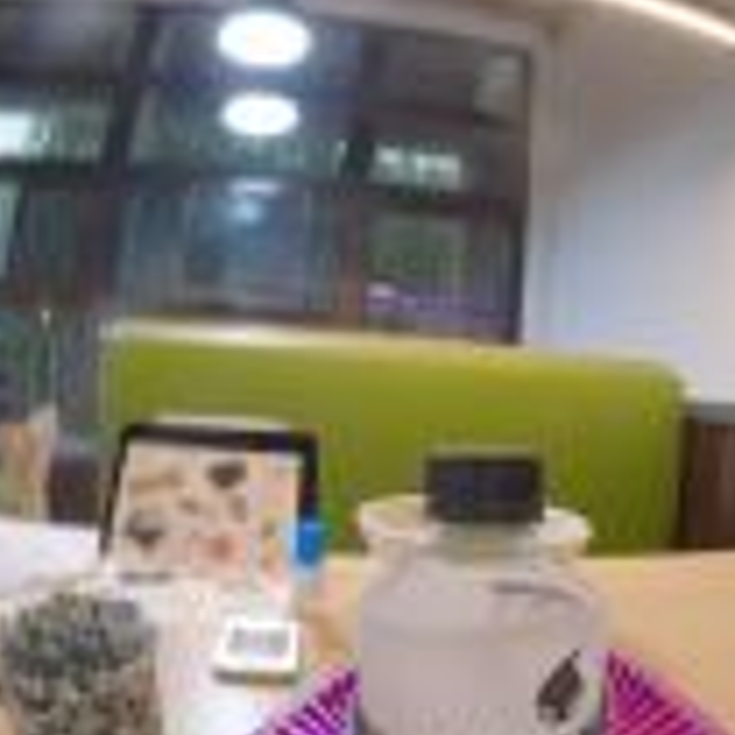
Input: How far off is the lidded bottle @ (x=484, y=696) from whoever took this picture?
Output: 0.3 ft
Input: What is the depth value of the spot at pixel (x=575, y=173)?
Output: 8.7 ft
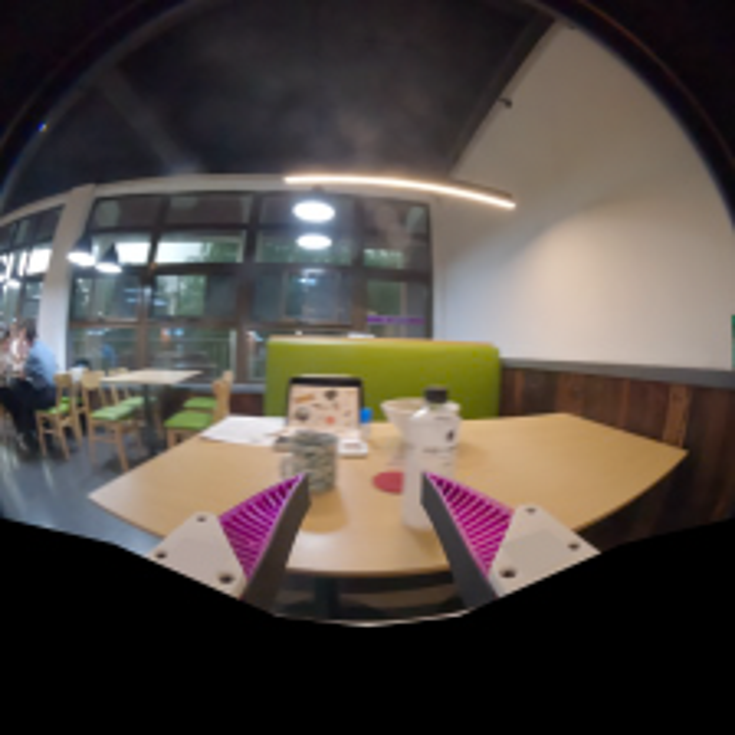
Input: How far off is the table @ (x=543, y=461) from whoever took this picture?
Output: 1.8 ft
Input: What is the depth value of the spot at pixel (x=326, y=132)?
Output: 7.3 ft
